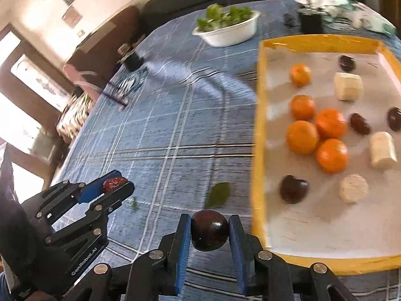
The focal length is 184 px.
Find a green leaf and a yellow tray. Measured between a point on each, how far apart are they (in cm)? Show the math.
Green leaf: pixel (218, 195), depth ≈ 21.3 cm
Yellow tray: pixel (257, 144), depth ≈ 17.2 cm
Difference across the image ≈ 6.4 cm
Depth difference = 21.3 − 17.2 = 4.1 cm
Straight-line distance = √(difference across the image² + depth difference²) = √(6.4² + 4.1²) = 7.6 cm
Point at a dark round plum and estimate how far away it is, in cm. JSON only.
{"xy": [210, 230], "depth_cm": 11.5}
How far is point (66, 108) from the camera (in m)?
2.060
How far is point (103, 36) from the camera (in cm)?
105.2
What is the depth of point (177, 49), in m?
0.426
